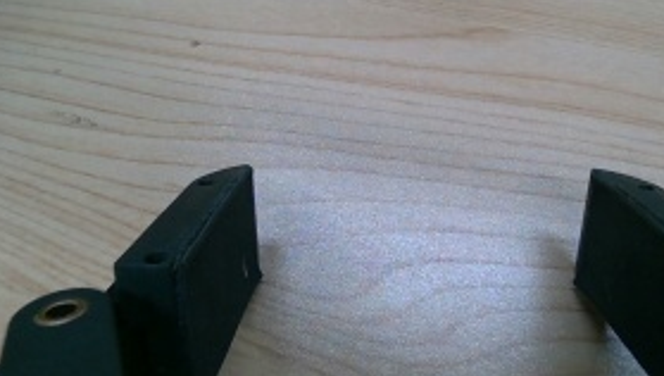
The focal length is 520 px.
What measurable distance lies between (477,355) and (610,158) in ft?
0.189

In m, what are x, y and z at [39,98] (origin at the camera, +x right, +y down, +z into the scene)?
(-0.074, -0.023, 0.137)

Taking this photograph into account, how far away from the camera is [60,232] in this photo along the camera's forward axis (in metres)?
0.119

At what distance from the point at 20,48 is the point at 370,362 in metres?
0.124

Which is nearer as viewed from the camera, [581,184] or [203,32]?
[581,184]

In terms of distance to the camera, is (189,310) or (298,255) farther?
(298,255)

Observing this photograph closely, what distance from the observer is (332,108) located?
0.425 ft

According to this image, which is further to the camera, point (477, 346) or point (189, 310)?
point (477, 346)

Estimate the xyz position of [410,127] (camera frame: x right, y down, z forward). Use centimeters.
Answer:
(1.9, -1.5, 12.5)

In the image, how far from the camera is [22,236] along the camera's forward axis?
11.9 centimetres

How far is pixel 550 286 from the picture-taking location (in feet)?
0.346

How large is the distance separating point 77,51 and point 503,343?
13.0 centimetres

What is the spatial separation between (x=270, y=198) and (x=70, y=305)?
0.185ft

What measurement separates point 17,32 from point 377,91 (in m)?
0.101

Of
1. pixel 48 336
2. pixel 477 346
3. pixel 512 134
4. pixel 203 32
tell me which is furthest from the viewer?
pixel 203 32

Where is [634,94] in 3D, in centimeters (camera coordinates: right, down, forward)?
(7.8, -2.4, 12.6)

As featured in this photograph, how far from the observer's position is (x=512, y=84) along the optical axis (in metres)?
0.129

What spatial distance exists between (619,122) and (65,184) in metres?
0.134

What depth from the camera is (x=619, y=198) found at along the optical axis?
0.076 metres

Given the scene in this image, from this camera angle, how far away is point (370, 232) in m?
0.114

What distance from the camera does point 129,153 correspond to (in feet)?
0.418

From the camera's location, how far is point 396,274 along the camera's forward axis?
0.109 metres

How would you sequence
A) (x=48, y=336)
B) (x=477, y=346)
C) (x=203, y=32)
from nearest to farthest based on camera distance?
(x=48, y=336)
(x=477, y=346)
(x=203, y=32)
